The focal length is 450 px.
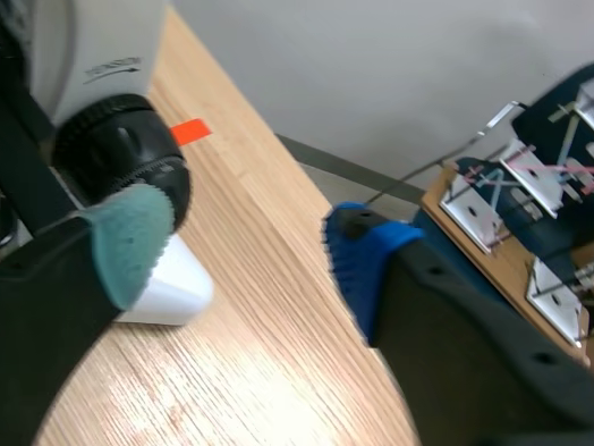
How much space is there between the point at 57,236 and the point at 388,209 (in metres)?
1.524

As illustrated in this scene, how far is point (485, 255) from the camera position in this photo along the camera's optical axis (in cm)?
100.4

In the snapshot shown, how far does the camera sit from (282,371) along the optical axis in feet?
1.109

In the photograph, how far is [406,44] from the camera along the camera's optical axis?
1095 mm

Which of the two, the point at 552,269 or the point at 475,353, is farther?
the point at 552,269

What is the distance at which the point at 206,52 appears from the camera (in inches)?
17.77

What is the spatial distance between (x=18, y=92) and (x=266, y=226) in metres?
0.270

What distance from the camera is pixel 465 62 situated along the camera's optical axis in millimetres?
1144

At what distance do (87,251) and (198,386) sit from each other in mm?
224

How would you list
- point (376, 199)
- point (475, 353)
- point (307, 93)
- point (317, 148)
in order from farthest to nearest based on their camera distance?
point (376, 199)
point (317, 148)
point (307, 93)
point (475, 353)

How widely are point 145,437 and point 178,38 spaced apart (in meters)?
0.363

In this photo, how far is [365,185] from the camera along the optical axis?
1.562m

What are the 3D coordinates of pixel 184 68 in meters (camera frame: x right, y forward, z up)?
(-0.111, 0.425, 0.151)

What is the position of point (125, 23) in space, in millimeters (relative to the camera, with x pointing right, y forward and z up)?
(-66, 165, 77)

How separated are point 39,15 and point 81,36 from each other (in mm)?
14

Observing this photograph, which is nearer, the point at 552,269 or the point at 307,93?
the point at 552,269

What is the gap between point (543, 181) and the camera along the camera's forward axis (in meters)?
0.944

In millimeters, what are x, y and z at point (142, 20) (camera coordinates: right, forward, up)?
(-61, 170, 80)

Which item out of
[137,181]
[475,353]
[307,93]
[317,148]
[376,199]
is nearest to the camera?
[475,353]

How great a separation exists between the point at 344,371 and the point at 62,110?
0.285 m

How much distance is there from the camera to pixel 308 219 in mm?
420

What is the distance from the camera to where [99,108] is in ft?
0.603

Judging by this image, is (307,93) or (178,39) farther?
(307,93)
